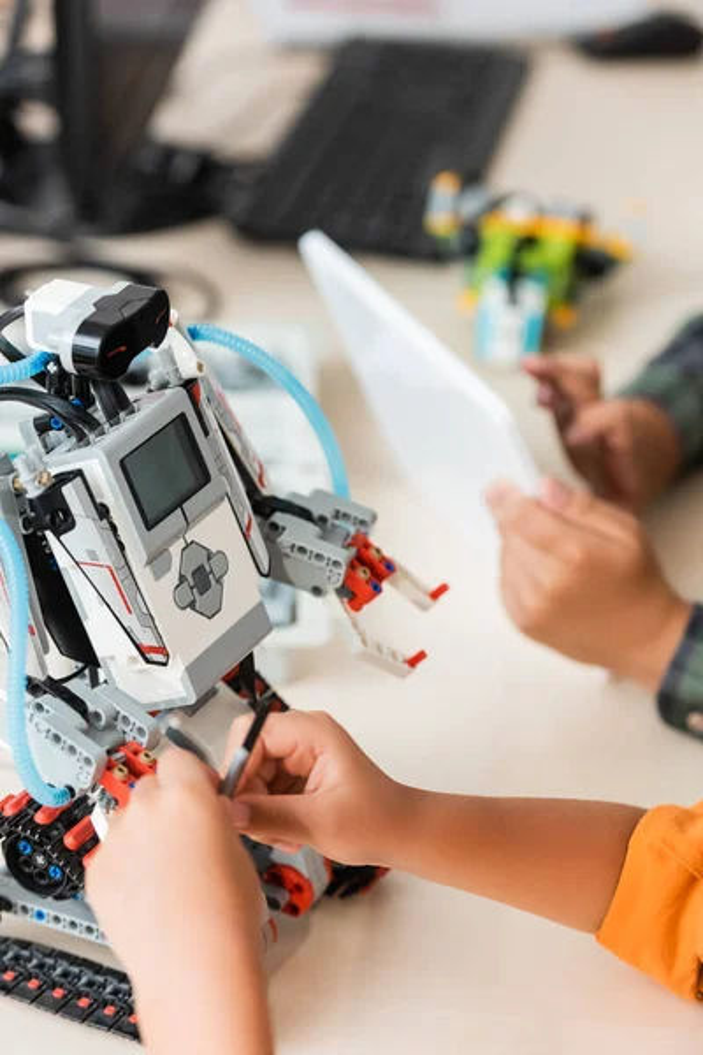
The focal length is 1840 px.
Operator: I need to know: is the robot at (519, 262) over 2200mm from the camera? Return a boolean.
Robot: False
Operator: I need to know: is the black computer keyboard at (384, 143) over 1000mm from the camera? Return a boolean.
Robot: True
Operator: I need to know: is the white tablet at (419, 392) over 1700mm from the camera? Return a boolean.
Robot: False
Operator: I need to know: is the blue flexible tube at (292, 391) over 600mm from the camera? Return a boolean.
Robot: True
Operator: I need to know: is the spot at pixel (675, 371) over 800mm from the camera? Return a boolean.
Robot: True
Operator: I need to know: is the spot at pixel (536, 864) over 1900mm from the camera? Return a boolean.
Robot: False
